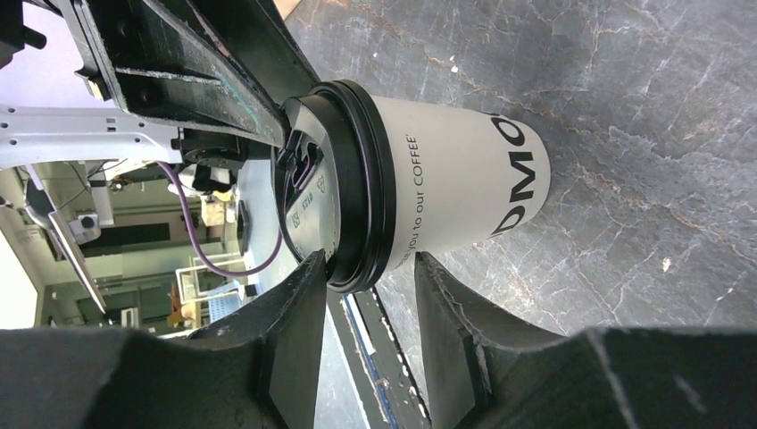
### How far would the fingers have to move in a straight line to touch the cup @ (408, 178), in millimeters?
37 mm

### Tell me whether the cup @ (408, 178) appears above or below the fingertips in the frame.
above

